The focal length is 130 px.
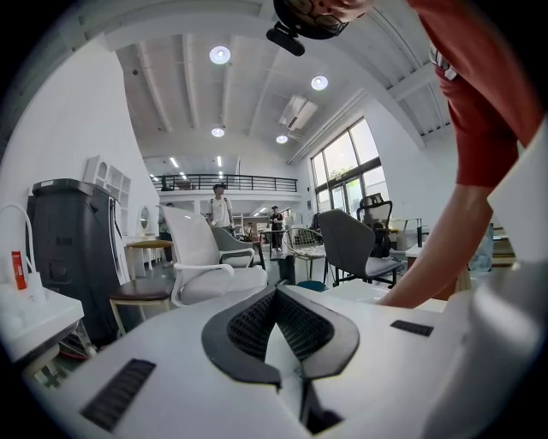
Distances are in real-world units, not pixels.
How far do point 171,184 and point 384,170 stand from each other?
25.699ft

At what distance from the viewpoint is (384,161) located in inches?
102.68

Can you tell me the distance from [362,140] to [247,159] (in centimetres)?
480.5

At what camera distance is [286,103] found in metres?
3.984

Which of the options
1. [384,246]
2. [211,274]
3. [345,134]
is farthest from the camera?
[345,134]

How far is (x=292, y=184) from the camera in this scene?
6610mm

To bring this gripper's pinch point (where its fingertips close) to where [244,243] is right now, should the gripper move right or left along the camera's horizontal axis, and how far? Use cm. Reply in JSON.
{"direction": "left", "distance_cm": 23.0}

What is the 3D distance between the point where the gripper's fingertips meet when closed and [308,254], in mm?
1072

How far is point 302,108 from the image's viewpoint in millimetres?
3732

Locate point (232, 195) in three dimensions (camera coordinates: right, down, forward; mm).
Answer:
(-1809, -1168, 5582)

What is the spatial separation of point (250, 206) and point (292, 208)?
232.0 centimetres

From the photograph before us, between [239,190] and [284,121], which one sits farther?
[239,190]

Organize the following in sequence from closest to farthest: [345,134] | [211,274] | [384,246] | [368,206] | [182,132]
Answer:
[211,274] → [384,246] → [368,206] → [345,134] → [182,132]

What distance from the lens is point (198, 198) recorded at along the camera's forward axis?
5067 mm

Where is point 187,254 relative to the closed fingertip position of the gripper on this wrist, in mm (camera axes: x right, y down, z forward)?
(-450, 119, 482)

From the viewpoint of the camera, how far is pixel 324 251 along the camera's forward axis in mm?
1198

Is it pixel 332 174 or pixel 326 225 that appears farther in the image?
pixel 332 174

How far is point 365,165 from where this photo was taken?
11.207 feet

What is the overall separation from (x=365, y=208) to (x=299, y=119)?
4.776 m

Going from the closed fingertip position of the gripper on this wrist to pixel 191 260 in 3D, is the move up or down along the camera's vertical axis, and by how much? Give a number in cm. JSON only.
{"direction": "down", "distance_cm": 15.4}

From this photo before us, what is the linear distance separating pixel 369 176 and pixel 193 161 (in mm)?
7025

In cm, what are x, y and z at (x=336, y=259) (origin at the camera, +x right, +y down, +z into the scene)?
(44.3, 26.9, 83.6)

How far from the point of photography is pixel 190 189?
5013 millimetres

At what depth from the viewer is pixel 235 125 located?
16.517ft

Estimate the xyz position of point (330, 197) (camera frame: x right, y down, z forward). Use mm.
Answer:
(2371, -976, 5059)

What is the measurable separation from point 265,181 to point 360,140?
4318 mm
